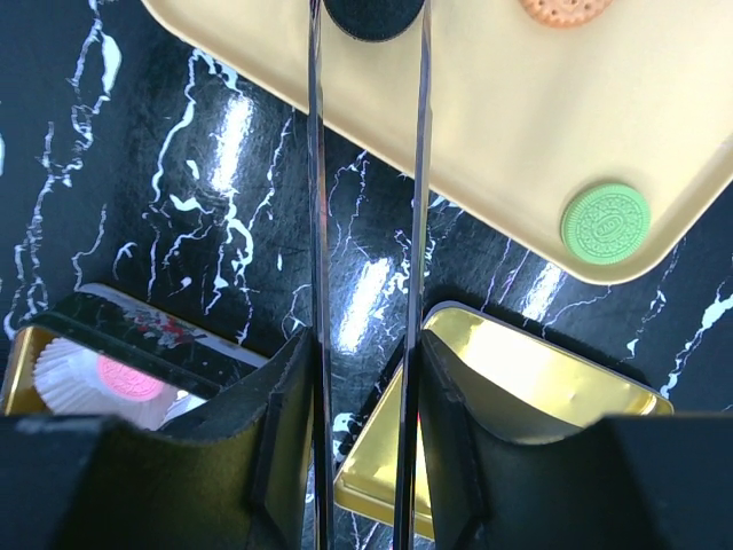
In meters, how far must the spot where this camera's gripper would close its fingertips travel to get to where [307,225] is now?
0.122

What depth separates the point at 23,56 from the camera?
225 mm

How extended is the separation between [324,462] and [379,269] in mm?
152

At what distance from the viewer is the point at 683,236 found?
0.830 ft

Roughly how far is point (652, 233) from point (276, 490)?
0.247 m

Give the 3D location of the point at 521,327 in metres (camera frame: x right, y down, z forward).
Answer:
(0.093, 0.029, 0.276)

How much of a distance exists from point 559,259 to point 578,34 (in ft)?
0.368

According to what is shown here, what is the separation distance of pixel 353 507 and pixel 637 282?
0.241 m

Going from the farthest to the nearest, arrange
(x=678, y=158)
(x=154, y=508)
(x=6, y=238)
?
(x=6, y=238) → (x=678, y=158) → (x=154, y=508)

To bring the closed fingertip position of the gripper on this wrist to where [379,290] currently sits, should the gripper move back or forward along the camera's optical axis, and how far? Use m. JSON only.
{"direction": "forward", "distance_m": 0.120}

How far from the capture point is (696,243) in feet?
0.833

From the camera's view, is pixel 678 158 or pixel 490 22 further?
pixel 678 158

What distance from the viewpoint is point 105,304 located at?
0.256m

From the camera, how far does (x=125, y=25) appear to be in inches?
8.61

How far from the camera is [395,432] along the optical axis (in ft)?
1.006

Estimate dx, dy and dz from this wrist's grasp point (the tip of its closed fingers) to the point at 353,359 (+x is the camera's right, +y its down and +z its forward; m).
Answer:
(-0.010, 0.031, 0.138)

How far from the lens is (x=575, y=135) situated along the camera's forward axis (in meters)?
0.231

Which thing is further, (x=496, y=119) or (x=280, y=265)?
(x=280, y=265)

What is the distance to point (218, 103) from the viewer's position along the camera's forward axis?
9.11 inches

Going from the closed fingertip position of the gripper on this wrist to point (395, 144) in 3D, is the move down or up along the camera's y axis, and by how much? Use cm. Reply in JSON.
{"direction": "up", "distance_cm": 9.0}

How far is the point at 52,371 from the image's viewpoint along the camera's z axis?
0.271 meters

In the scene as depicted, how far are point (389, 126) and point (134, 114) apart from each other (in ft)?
0.442

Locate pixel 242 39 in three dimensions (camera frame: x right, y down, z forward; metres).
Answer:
(-0.063, -0.117, 0.217)

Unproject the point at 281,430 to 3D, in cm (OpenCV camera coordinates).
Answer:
(-1.7, 2.8, 8.4)

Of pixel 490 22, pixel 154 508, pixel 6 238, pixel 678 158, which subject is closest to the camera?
pixel 154 508

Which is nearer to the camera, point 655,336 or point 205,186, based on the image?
point 205,186

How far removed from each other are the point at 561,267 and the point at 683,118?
0.312ft
